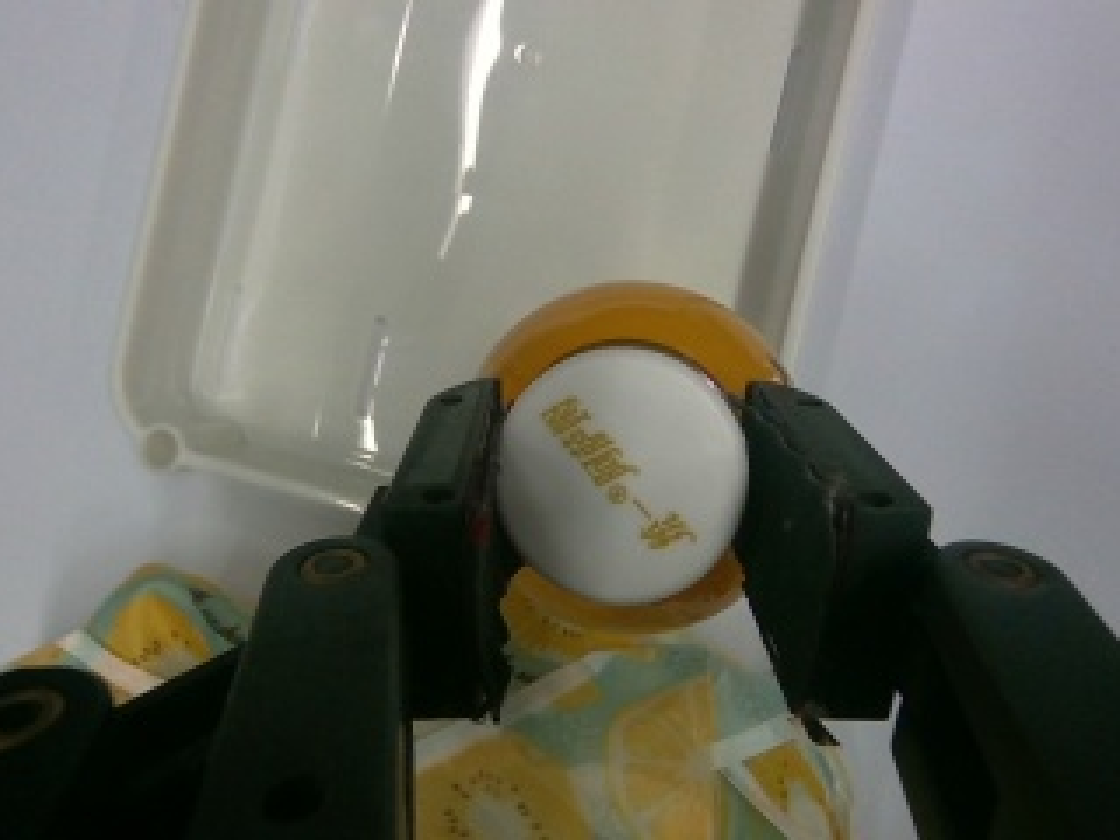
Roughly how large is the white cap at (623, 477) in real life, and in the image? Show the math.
Physical span ≈ 3.2 cm
Edge pixels: (623, 348), (623, 603)
Apparent span = 603 - 348 = 255 px
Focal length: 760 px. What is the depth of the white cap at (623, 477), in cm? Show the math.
Distance = focal length * physical span / apparent span = 760 * 3.2 / 255 = 9.5 cm
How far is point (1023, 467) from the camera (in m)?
0.24
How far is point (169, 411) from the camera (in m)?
0.26
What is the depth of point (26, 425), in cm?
28.8
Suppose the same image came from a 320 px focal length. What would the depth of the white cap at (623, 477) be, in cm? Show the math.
Distance = focal length * physical span / apparent span = 320 * 3.2 / 255 = 4.0 cm
